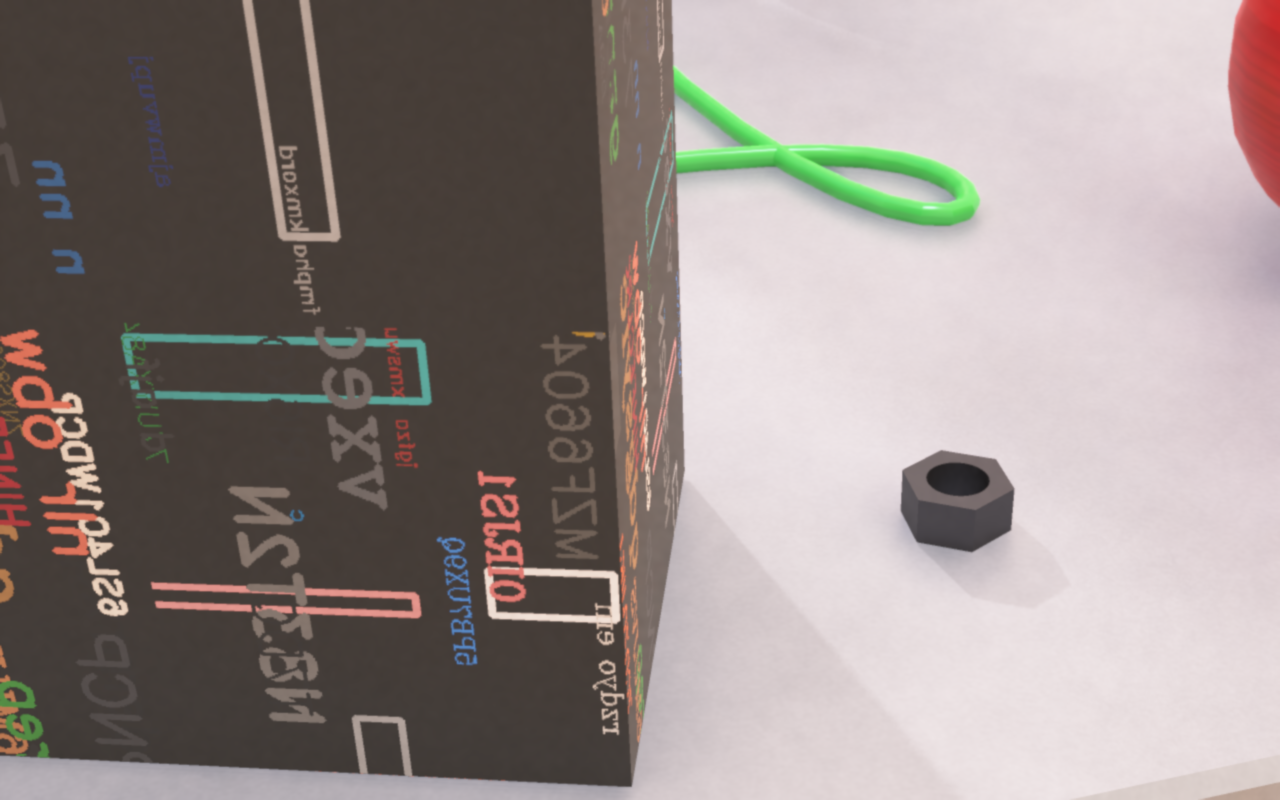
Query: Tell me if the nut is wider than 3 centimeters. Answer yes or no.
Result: no
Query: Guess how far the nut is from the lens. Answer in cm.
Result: 22.5 centimeters
